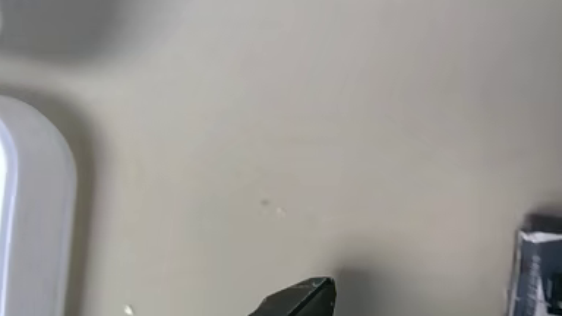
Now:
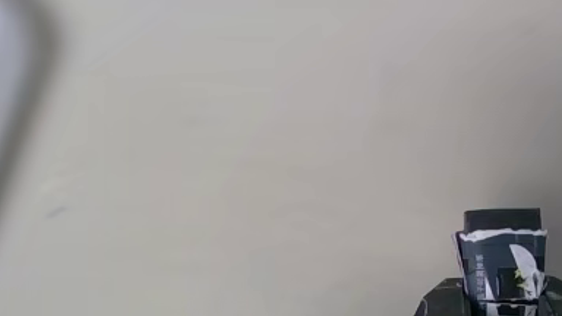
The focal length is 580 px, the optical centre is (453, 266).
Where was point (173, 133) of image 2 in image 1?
[241, 220]
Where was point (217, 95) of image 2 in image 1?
[281, 164]
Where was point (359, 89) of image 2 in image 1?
[445, 118]
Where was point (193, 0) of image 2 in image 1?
[230, 57]
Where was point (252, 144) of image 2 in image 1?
[333, 212]
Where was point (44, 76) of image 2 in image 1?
[88, 188]
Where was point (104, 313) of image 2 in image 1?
out of view
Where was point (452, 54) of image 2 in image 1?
[552, 46]
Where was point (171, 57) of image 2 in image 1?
[220, 131]
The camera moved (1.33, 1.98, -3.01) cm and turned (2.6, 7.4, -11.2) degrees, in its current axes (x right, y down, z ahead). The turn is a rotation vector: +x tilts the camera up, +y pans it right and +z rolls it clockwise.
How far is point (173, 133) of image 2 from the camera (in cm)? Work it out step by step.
In image 1: (241, 220)
Lens distortion: small
Corrected for the turn = (241, 220) rotated by (-2.6, -7.4, 11.2) degrees = (164, 194)
Parallax in y = 194 - 133 = 61 px
Pixels from centre = 194 - 266 = -72 px
Depth = (focal length * move down - pixels from centre * move ahead) / parallax = (580 * 1.98 - (-72) * (-3.01)) / 61 = (1148.4 - 216.72) / 61 = 931.68 / 61 = 15.3 cm
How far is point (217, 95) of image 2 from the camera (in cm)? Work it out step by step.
In image 1: (281, 164)
Lens distortion: small
Corrected for the turn = (281, 164) rotated by (-2.6, -7.4, 11.2) degrees = (220, 147)
Parallax in y = 147 - 95 = 52 px
Pixels from centre = 147 - 266 = -119 px
Depth = (focal length * move down - pixels from centre * move ahead) / parallax = (580 * 1.98 - (-119) * (-3.01)) / 52 = (1148.4 - 358.19) / 52 = 790.21 / 52 = 15.2 cm
